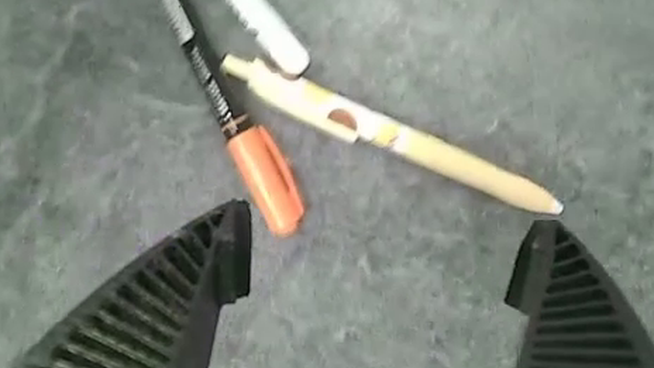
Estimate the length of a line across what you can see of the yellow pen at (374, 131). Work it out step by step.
Physical size ≈ 14.6 cm
Edges: (223, 64), (558, 213)
Size in pixels = sqrt((558 - 223)^2 + (213 - 64)^2) = 367 px
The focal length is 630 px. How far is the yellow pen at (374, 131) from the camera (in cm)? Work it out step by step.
Distance = focal length * physical size / size in pixels = 630 * 14.6 / 367 = 25.1 cm
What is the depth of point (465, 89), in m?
0.259
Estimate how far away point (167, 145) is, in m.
0.248
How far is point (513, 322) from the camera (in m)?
0.251
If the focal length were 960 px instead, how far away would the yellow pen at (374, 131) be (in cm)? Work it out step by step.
Distance = focal length * physical size / size in pixels = 960 * 14.6 / 367 = 38.2 cm
